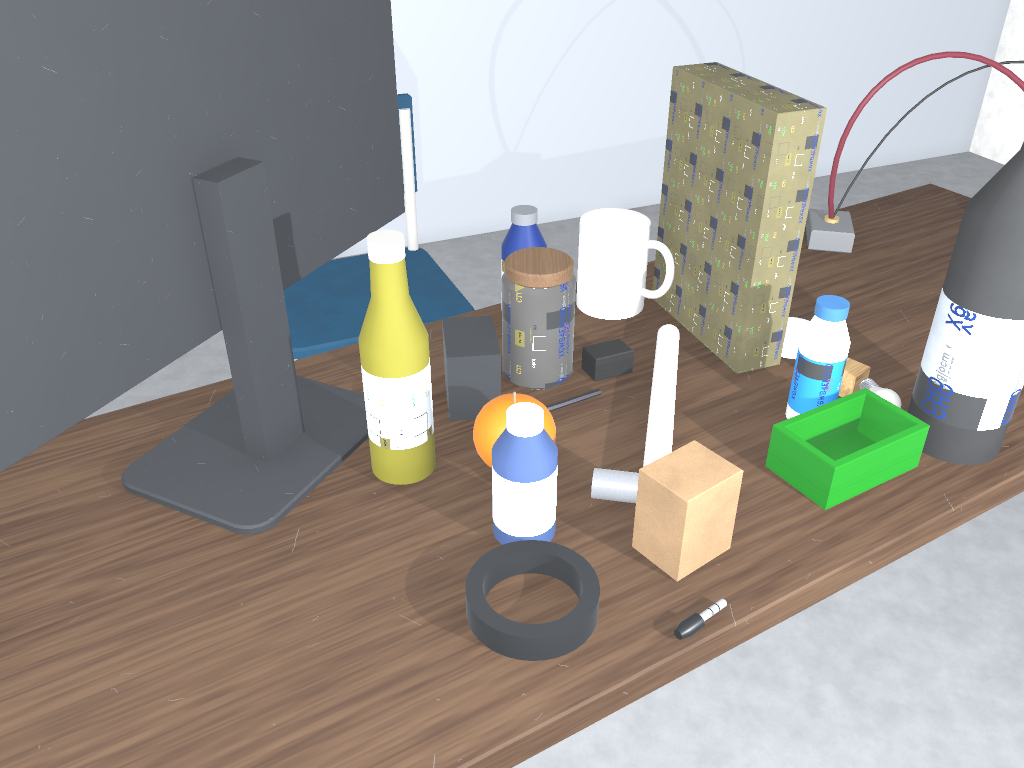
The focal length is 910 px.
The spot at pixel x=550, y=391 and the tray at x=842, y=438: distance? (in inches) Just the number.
11.6

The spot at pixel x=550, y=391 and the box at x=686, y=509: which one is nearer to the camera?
box at x=686, y=509

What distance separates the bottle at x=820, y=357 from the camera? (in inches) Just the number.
33.8

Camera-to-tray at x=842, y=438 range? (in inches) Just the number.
34.8

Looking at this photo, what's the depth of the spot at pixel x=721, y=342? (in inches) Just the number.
39.7

